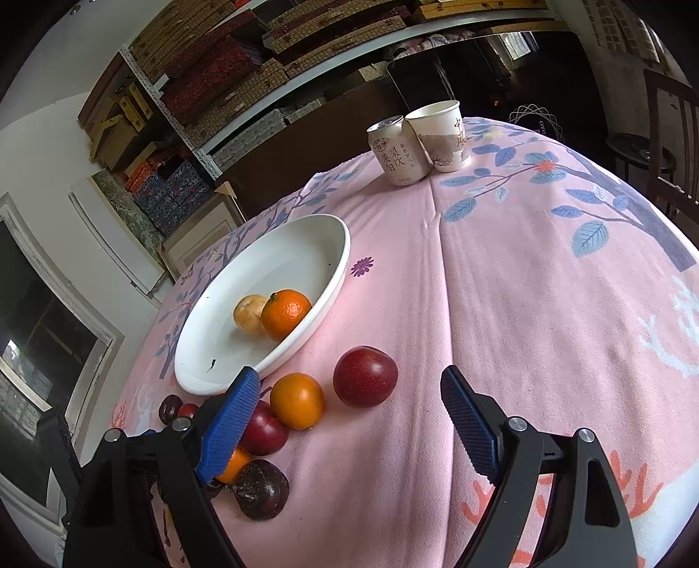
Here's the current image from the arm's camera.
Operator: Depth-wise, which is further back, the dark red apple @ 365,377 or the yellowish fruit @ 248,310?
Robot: yellowish fruit
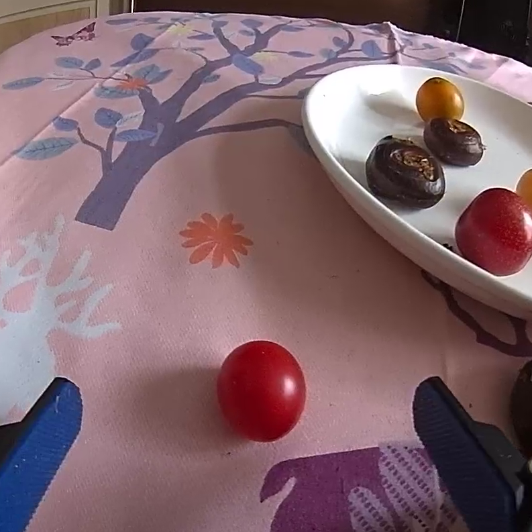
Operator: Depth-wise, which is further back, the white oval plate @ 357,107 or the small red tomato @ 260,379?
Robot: white oval plate
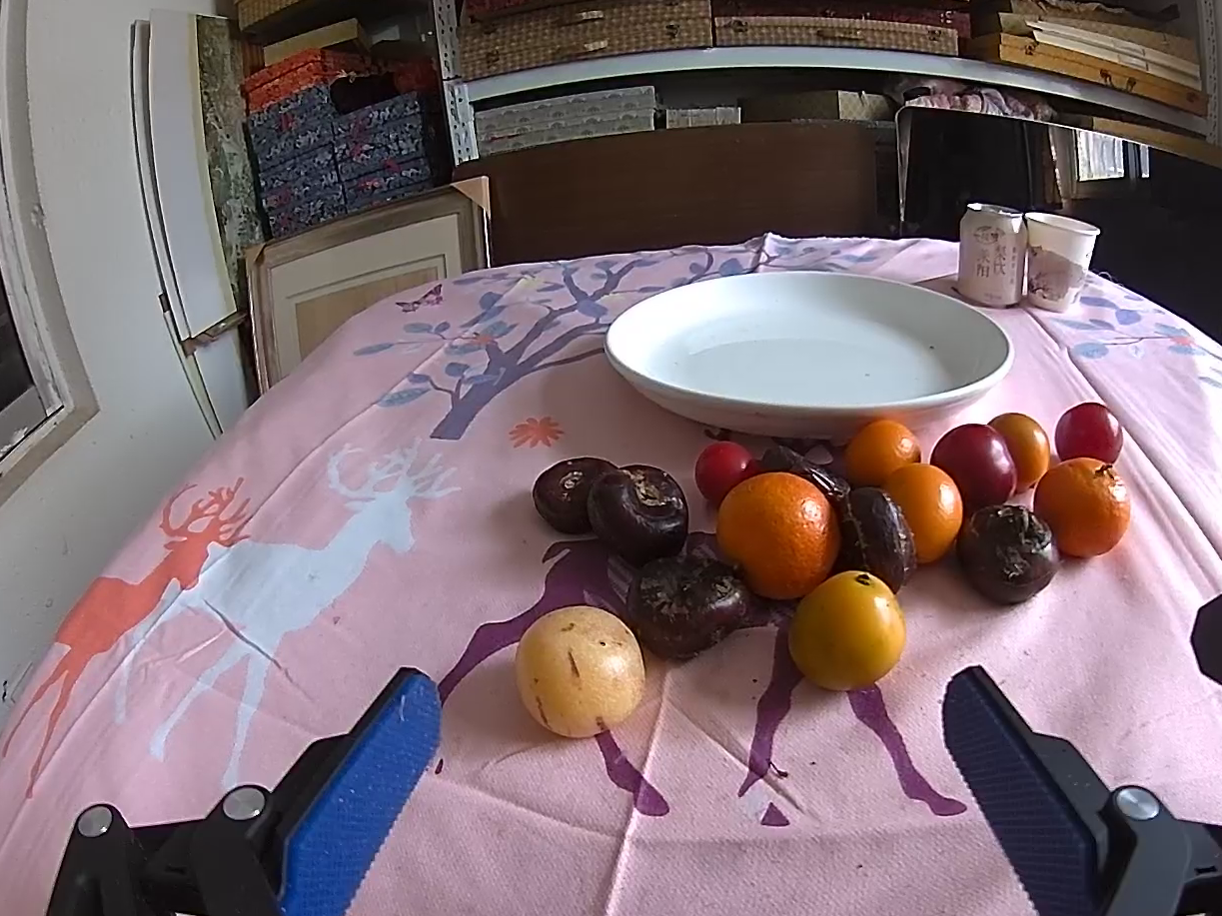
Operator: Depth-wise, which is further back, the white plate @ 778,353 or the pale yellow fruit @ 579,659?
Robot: white plate
